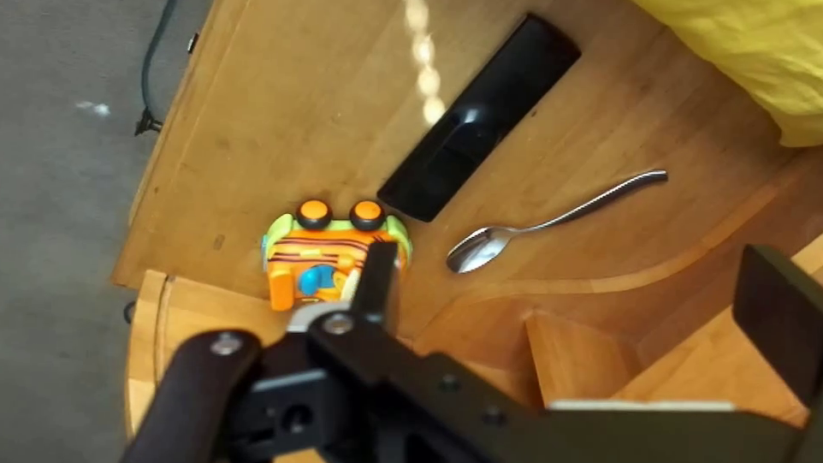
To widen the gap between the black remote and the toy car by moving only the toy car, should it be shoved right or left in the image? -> left
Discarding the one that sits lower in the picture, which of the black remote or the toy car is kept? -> the black remote
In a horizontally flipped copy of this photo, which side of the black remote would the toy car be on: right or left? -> right
